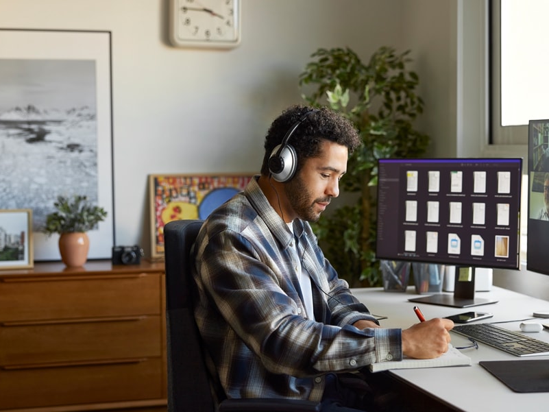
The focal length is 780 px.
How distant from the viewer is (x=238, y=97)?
3.94 metres

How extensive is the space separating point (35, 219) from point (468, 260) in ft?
7.23

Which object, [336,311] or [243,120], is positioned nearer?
[336,311]

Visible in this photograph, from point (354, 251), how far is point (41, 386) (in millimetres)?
1514

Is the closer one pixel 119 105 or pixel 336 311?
pixel 336 311

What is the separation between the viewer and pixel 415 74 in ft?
11.7

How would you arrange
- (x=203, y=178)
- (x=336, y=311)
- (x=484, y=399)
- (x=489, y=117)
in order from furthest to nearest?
(x=203, y=178) → (x=489, y=117) → (x=336, y=311) → (x=484, y=399)

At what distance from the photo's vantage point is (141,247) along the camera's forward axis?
391 centimetres

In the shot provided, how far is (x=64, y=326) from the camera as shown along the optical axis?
3469 mm

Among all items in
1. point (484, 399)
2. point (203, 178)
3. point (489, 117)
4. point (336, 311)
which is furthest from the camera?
point (203, 178)

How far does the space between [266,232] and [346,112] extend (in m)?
1.95

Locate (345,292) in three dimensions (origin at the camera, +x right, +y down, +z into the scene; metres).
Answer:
(0.21, 0.25, 2.24)

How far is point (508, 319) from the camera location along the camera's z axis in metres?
2.23

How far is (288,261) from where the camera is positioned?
74.6 inches

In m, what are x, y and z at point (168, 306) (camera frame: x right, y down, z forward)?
(-0.23, 0.22, 1.75)

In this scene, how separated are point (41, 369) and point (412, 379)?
90.3 inches

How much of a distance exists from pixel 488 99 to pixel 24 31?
2.18 metres

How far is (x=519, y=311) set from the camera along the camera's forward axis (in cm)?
236

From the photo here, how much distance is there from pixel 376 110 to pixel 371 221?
0.64 meters

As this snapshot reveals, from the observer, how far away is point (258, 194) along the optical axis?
1.93 m

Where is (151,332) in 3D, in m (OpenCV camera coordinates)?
(-0.55, 0.57, 3.54)

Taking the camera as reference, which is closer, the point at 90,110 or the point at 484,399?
the point at 484,399

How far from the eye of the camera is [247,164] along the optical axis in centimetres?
399
